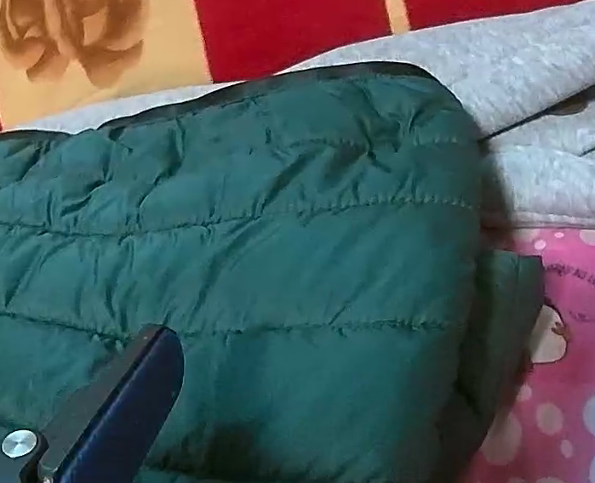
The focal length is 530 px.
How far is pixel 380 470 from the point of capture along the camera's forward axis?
116mm

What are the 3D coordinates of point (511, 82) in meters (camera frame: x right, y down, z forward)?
(0.104, -0.078, 0.236)

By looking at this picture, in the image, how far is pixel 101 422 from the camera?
0.086 m

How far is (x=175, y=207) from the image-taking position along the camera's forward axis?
20.3 cm

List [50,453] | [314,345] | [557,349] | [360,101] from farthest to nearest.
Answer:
1. [360,101]
2. [557,349]
3. [314,345]
4. [50,453]

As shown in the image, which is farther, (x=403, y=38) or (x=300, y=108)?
(x=403, y=38)

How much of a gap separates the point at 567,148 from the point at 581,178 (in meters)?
0.023

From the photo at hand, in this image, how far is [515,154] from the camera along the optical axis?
0.774 feet

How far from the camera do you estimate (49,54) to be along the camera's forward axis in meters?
0.422

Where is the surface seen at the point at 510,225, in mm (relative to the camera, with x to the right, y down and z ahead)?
(101, -6, 237)

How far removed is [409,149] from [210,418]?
117 millimetres

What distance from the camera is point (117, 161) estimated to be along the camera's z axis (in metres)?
0.238

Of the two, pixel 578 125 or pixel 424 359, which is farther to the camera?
pixel 578 125

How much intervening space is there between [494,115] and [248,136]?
0.395ft

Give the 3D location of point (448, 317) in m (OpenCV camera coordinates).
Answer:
(0.041, 0.022, 0.142)

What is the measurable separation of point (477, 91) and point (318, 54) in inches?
4.98

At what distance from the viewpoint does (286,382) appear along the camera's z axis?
13.9cm

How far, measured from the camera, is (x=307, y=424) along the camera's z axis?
128 mm

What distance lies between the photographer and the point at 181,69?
1.228 ft

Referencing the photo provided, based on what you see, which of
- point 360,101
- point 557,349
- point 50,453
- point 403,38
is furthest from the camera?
point 403,38

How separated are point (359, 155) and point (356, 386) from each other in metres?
0.094

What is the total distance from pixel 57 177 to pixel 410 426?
203 mm

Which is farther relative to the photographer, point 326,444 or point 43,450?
point 326,444
